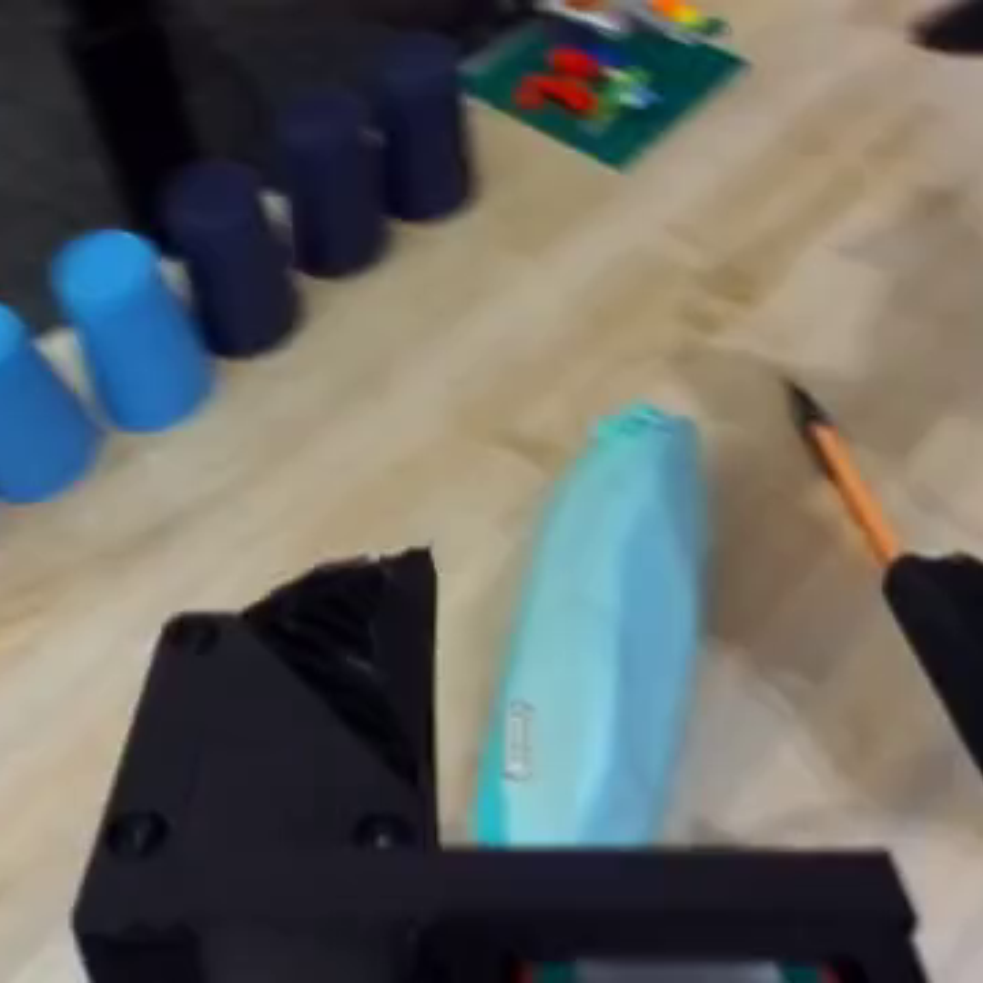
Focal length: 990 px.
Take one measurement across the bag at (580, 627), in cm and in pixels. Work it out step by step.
True span ≈ 9.1 cm
Edges: (513, 614), (698, 652)
Apparent span = sqrt((698 - 513)^2 + (652 - 614)^2) = 189 px
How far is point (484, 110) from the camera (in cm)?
75.4
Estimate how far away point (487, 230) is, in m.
0.68
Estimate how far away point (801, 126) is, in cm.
72.6
